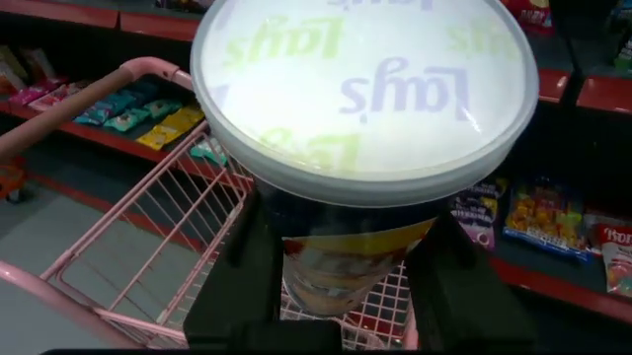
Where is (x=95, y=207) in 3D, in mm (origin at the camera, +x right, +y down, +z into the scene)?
(-1068, 121, 1553)

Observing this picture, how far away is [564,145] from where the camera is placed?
0.759m

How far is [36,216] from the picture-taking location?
154.6 centimetres

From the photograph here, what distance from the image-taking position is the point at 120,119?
108.9 cm

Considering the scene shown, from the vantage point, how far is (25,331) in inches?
44.64

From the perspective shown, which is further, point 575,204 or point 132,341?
point 575,204

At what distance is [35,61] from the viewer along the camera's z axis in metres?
1.337

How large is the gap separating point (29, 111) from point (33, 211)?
594 millimetres

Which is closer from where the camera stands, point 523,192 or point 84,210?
point 523,192

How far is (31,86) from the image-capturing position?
1.316 meters

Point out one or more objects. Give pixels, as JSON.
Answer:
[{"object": "white lid", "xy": [365, 89]}]

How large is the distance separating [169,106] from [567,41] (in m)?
1.114

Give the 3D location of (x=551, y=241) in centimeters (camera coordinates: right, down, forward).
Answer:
(49.9, 12.4, 67.7)

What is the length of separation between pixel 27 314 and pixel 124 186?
1.958 ft

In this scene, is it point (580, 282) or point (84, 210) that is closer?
point (580, 282)

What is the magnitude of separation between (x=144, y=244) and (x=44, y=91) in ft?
2.401

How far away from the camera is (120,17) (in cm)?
74.2

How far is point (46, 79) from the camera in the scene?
1346mm
